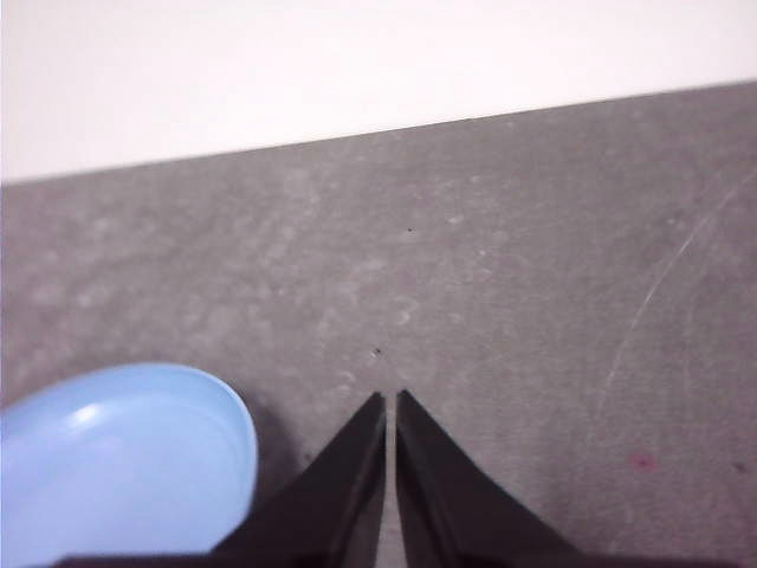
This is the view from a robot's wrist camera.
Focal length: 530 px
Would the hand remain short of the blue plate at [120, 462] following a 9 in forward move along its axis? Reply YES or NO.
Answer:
NO
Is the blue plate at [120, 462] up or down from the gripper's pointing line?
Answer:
down
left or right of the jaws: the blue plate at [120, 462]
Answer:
left
